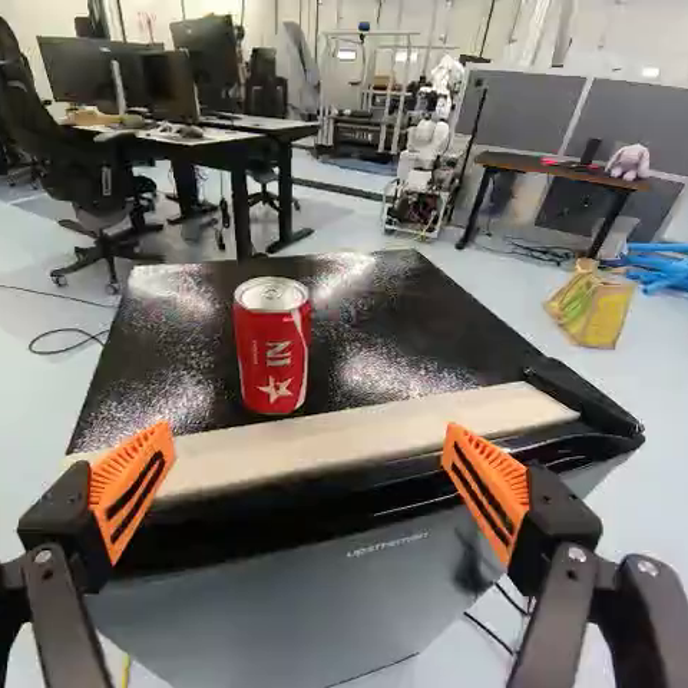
Pushing the pale strip over toward the black fitting: left or right, camera view?
Right.
If the pale strip slides right in the image, does the sideways gap between it and the black fitting get smaller?
Yes.
